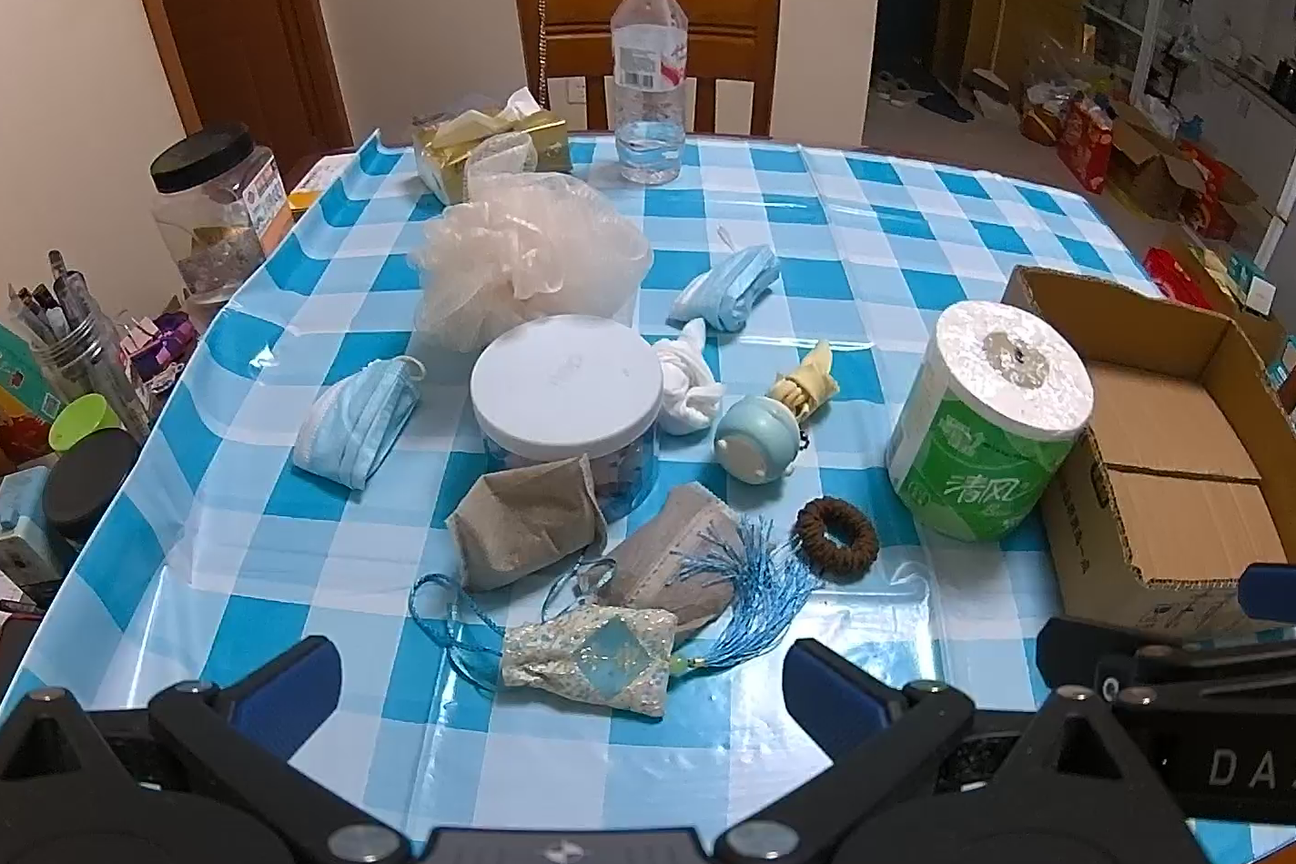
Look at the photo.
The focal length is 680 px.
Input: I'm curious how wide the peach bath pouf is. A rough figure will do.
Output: 0.13 meters
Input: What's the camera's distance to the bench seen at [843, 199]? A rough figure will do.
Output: 0.58 meters
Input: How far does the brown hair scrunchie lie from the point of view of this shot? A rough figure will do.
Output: 0.36 meters
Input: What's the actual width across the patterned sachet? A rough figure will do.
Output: 0.05 meters
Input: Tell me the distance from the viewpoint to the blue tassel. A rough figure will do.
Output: 0.34 meters
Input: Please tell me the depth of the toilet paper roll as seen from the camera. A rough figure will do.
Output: 0.28 meters
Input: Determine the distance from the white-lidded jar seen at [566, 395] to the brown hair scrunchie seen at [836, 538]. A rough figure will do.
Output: 0.17 meters
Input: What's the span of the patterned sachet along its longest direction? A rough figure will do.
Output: 0.08 meters
